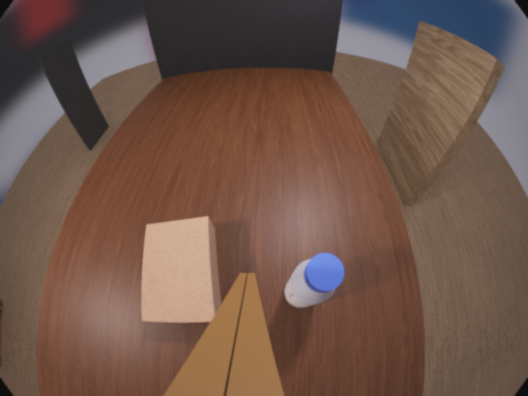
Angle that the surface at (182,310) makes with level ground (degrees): 0°
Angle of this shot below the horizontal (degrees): 56°
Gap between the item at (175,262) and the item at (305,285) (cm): 8.2 centimetres
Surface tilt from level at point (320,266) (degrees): 0°
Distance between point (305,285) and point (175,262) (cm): 15.8 centimetres
